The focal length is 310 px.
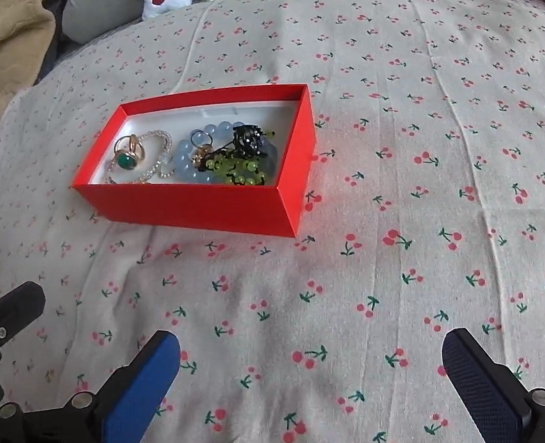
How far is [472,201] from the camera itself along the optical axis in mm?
184

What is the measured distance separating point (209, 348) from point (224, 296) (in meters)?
0.03

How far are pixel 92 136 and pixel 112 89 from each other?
4.14 inches

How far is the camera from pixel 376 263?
17.7 cm

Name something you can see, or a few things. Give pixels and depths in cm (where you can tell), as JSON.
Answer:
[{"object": "black ring", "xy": [249, 139]}, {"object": "green stone", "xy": [126, 158], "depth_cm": 22.3}, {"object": "sparkly bracelet", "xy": [162, 157]}, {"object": "pale blue bead bracelet", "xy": [189, 167]}]

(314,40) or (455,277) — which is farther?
(314,40)

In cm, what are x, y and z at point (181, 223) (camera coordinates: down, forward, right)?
(0.1, 22.4, -6.6)

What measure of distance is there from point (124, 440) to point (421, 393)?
0.14m

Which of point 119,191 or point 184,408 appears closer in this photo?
point 184,408

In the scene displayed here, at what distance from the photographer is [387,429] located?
0.13m

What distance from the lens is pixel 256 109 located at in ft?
0.73

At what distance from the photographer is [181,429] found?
0.15 meters

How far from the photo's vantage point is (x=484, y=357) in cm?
7.1

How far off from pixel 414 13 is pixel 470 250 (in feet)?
1.08

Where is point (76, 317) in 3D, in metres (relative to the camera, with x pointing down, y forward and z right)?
(0.072, 0.208, -0.159)

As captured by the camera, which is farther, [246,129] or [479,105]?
[479,105]

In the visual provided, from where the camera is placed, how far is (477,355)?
7.2 cm

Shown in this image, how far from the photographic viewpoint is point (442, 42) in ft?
0.94
